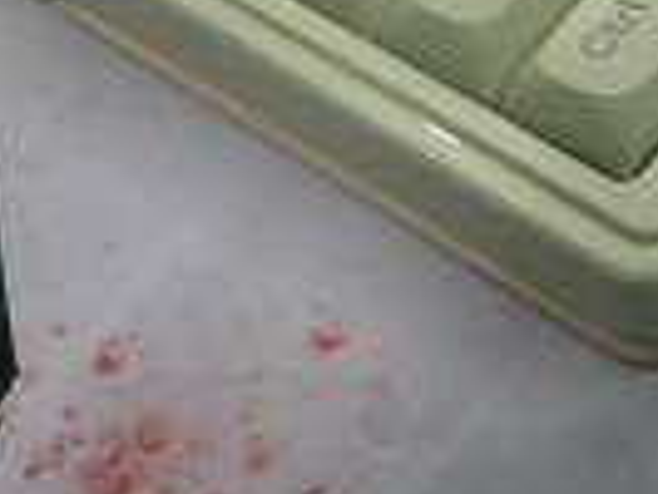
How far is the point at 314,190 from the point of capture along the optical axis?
157 mm

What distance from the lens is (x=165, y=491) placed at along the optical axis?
140mm

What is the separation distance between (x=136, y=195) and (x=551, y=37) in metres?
0.072

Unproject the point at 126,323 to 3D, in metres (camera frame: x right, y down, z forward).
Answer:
(-0.029, 0.011, 0.155)

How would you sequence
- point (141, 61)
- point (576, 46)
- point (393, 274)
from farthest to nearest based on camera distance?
point (141, 61)
point (393, 274)
point (576, 46)

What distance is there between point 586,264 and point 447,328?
2.7cm

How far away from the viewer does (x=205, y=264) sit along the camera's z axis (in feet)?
0.514

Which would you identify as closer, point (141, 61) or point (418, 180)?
point (418, 180)

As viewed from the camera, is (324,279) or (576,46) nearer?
(576,46)

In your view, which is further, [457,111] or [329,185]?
[329,185]

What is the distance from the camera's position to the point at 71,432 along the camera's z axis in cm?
14.9

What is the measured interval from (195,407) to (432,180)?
0.045m

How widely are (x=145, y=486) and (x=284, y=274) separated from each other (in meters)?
0.035

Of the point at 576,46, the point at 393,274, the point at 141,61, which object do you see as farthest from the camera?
the point at 141,61

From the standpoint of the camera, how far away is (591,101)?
0.117 metres

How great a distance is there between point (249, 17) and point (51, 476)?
68 mm

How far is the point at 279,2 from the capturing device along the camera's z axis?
0.141m

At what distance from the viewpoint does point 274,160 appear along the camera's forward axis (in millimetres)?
162

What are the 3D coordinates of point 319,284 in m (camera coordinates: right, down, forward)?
(-0.001, 0.005, 0.149)

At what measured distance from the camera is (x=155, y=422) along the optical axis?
0.146 metres

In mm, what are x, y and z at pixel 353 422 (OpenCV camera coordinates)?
(3, 23, 138)

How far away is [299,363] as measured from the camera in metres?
0.144

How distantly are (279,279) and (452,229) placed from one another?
0.089ft
